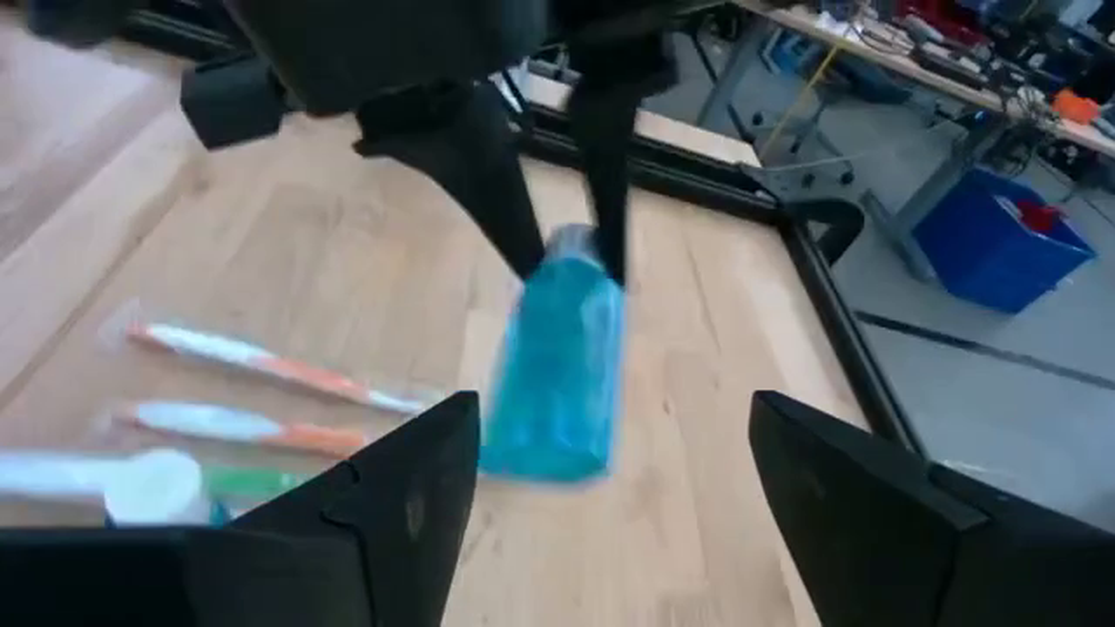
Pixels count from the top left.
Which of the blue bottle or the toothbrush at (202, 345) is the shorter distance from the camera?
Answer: The blue bottle.
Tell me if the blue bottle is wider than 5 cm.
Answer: No.
